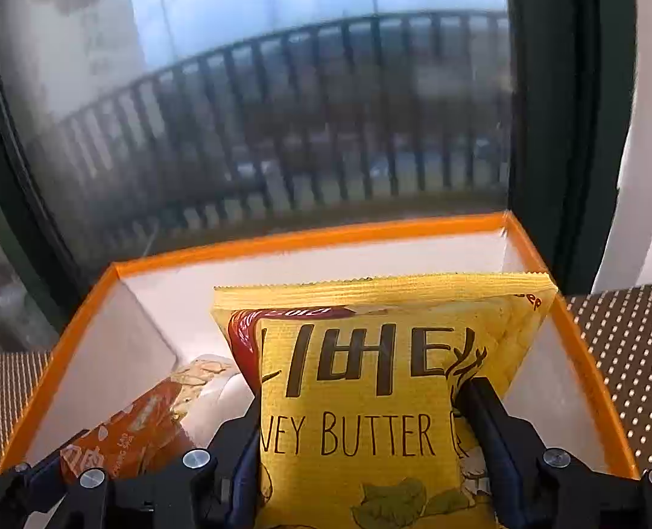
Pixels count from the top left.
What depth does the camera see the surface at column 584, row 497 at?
Roughly 5.1 cm

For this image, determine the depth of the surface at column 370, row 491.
Roughly 7.1 cm

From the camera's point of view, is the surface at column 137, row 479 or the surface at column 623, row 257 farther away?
The surface at column 623, row 257

